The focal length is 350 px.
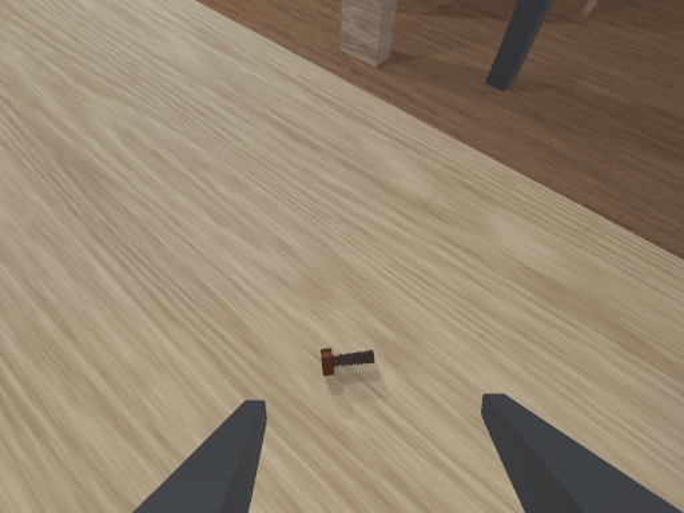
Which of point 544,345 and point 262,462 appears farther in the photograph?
point 544,345

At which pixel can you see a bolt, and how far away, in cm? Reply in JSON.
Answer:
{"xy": [344, 360], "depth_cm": 14.8}

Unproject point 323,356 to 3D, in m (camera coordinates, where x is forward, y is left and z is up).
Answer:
(0.145, 0.008, -0.042)

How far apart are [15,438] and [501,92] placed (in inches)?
57.92

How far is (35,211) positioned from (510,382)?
26.1cm

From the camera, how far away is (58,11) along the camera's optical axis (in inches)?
11.83

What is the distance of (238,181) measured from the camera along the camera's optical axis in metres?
0.207

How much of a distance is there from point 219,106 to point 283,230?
0.384ft

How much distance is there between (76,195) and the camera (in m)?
0.199

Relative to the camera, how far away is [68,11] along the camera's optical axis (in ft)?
0.987

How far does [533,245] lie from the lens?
0.189 m

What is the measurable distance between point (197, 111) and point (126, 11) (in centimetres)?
15.9

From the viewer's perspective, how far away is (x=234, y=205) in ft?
0.651

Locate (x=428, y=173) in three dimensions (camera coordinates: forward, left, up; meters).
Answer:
(0.214, -0.053, 0.052)

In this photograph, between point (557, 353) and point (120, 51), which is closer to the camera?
point (557, 353)

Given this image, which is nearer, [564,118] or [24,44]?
[24,44]

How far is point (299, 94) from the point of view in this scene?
0.821 feet

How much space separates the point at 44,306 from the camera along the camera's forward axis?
16.5cm
